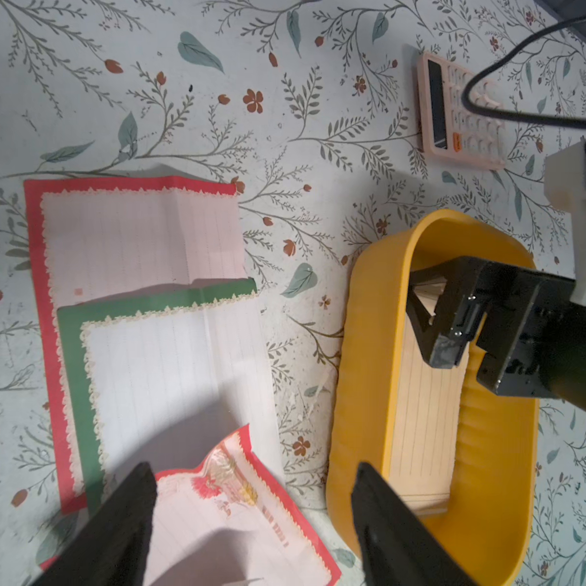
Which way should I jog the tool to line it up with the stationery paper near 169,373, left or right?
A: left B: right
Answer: A: left
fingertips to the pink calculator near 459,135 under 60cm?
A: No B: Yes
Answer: B: Yes
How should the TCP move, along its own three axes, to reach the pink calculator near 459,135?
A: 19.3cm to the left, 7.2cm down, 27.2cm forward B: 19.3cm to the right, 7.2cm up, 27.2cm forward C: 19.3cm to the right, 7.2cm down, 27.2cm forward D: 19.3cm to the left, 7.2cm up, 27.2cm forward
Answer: B: 19.3cm to the right, 7.2cm up, 27.2cm forward
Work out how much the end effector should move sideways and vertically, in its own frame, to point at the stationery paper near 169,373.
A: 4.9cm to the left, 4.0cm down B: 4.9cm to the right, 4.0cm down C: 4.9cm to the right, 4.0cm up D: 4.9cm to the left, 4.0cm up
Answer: A: 4.9cm to the left, 4.0cm down
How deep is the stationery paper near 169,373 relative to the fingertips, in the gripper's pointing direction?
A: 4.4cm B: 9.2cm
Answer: B: 9.2cm
